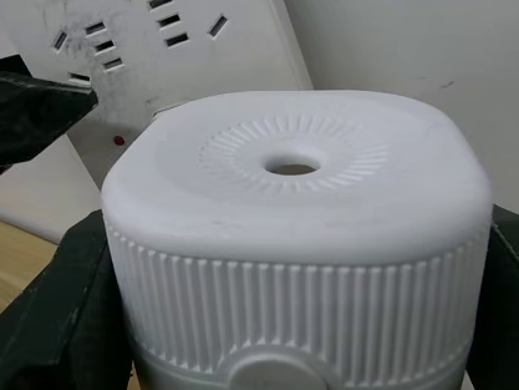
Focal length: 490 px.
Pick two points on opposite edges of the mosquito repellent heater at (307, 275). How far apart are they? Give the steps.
True size ≈ 5.0 cm
Edges: (116, 275), (482, 275)
Size in pixels = 482 - 116 = 366 px
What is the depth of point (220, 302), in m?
0.061
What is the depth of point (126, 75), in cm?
17.4
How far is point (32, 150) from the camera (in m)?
0.154
